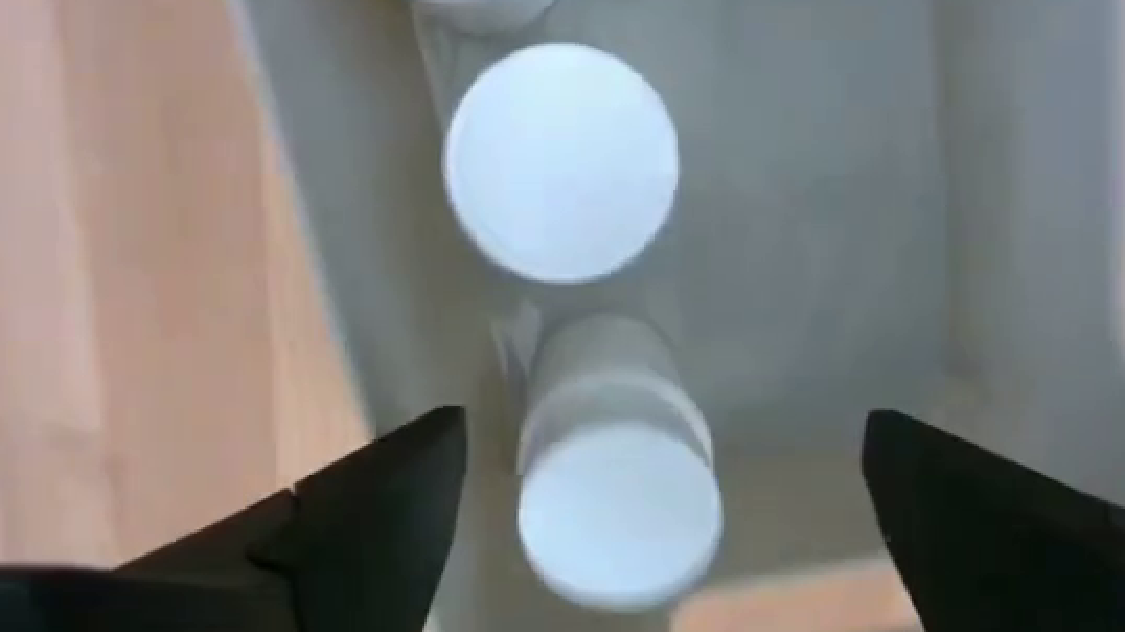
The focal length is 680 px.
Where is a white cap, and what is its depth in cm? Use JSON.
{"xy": [561, 158], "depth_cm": 10.1}
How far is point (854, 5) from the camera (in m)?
0.164
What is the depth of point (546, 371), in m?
0.156
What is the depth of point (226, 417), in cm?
18.9
